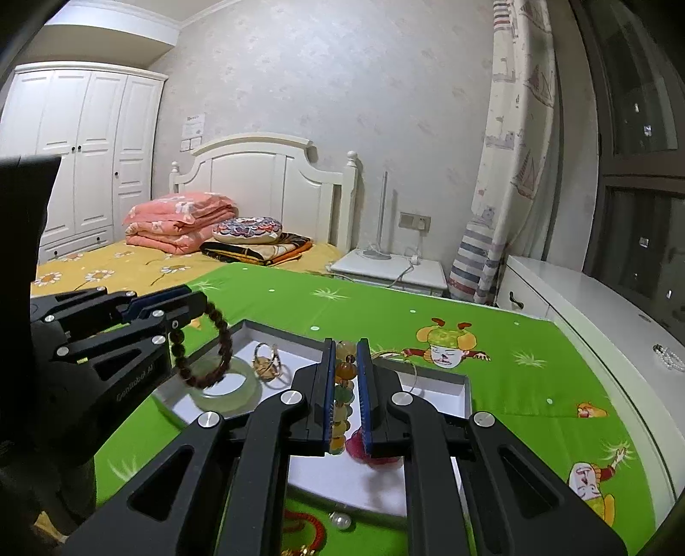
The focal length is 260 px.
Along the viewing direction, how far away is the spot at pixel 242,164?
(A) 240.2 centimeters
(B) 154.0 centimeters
B
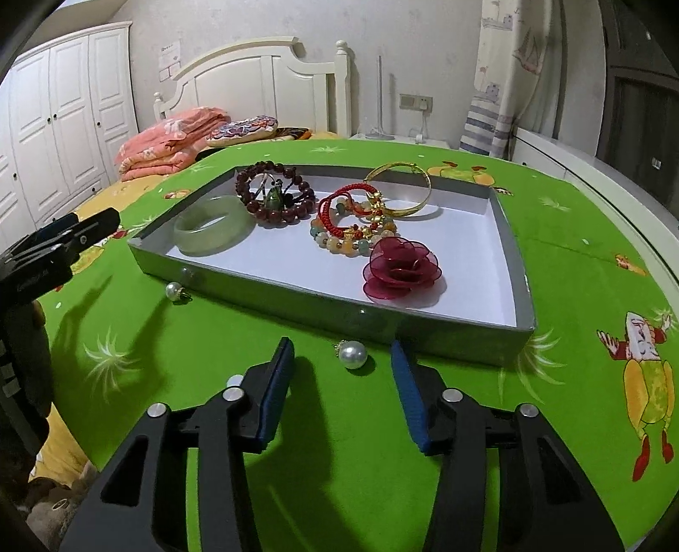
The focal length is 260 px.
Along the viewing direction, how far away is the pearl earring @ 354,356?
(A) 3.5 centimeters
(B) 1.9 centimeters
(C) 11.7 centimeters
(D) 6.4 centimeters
C
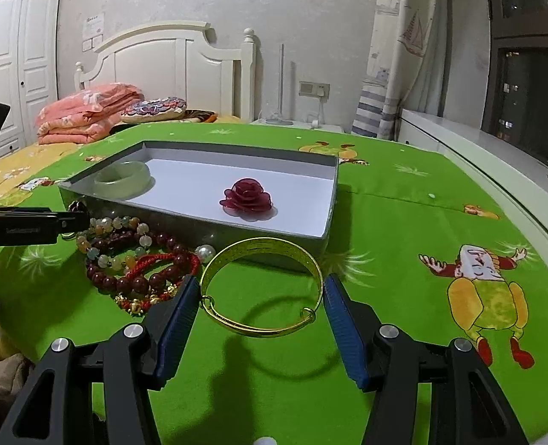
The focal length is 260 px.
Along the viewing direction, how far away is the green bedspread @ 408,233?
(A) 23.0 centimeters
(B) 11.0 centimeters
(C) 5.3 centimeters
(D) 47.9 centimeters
A
